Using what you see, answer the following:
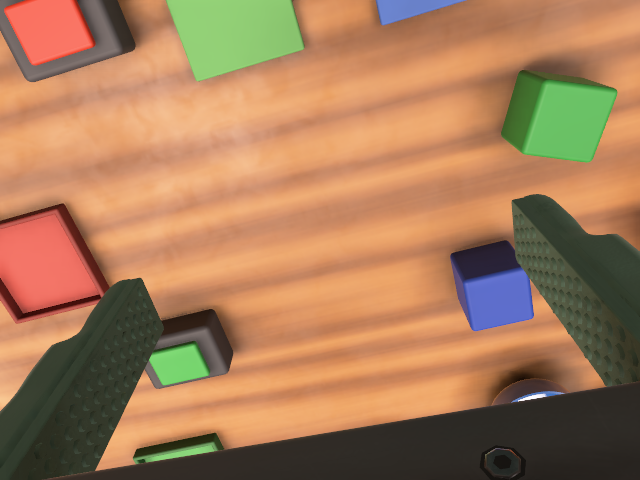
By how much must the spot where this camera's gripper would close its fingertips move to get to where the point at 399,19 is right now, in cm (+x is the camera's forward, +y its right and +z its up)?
(22.4, 5.8, 17.3)

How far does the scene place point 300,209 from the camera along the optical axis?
1.487ft

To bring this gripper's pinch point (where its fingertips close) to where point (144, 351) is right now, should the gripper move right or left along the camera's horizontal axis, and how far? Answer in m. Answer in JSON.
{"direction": "left", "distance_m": 0.053}

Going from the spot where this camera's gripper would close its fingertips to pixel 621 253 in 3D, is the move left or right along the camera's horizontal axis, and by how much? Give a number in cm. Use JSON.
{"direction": "right", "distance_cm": 6.1}

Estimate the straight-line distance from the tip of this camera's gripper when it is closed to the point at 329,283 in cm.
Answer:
33.6

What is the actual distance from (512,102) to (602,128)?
0.069 m

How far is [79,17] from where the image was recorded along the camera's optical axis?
13.63 inches

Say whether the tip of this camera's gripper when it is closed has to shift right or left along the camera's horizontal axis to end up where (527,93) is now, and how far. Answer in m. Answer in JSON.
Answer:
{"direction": "right", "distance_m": 0.153}

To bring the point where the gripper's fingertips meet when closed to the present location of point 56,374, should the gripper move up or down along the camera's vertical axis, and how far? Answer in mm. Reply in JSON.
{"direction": "down", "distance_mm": 22}

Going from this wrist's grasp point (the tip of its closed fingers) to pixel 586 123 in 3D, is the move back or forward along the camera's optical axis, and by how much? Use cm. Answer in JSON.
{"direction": "forward", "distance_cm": 21.0}

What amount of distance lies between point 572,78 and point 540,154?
65 mm

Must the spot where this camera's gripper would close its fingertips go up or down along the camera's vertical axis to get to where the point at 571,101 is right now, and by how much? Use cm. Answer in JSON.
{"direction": "up", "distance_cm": 10.6}

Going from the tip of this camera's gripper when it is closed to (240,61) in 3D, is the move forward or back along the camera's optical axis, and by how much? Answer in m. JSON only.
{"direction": "forward", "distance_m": 0.238}

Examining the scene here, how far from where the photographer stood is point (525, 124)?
1.222 ft

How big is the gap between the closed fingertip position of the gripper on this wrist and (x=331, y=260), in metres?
0.324

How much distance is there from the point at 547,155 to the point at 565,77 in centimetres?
6.2

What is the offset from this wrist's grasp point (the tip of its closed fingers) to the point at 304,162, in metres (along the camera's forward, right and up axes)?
(0.281, -0.015, 0.075)

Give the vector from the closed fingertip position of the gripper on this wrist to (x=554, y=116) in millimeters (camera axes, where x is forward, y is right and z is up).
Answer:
(208, 166, 97)

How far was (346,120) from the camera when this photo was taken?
418mm

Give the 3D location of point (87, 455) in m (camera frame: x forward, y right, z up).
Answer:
(0.111, -0.051, -0.048)
